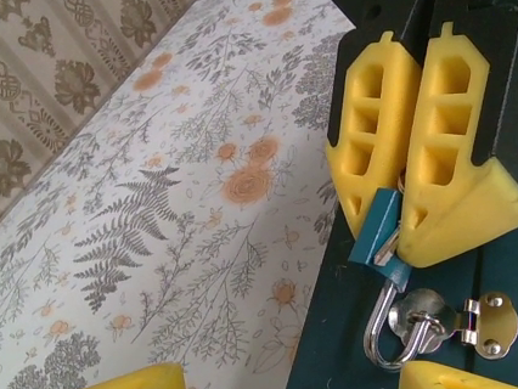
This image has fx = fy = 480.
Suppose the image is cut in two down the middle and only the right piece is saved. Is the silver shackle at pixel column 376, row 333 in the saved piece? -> Yes
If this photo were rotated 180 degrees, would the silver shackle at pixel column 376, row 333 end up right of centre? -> No
